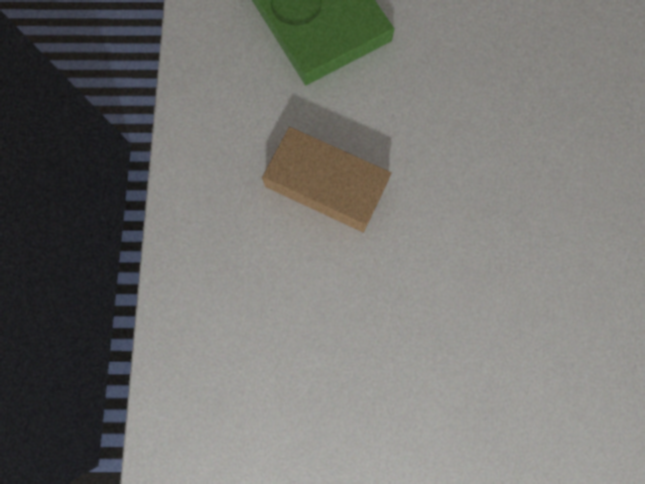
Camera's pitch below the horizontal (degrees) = 78
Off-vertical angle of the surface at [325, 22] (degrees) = 90
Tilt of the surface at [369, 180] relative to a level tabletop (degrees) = 0
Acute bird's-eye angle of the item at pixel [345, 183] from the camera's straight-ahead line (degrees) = 64
